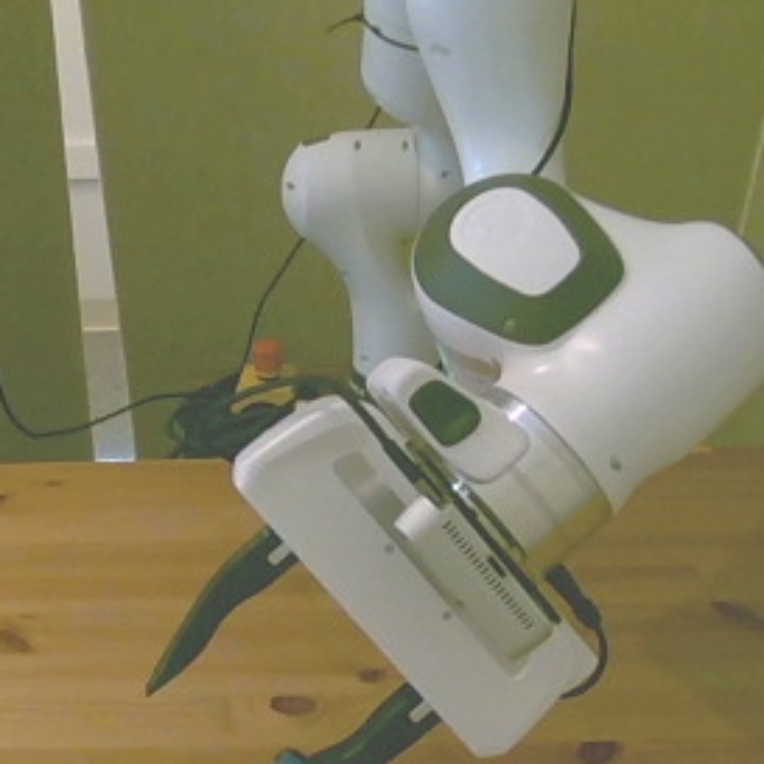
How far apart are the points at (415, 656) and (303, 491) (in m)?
0.099
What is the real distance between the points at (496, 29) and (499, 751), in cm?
40.8
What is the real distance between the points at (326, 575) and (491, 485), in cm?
8.7
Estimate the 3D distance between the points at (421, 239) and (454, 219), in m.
0.019
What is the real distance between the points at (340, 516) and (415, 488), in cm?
3.7
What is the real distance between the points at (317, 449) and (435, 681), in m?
0.129
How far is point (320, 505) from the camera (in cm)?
51.5
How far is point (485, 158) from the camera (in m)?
0.682
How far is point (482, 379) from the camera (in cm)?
58.2
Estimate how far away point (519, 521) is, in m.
0.498
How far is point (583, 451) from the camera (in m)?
0.495
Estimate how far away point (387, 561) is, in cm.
52.4
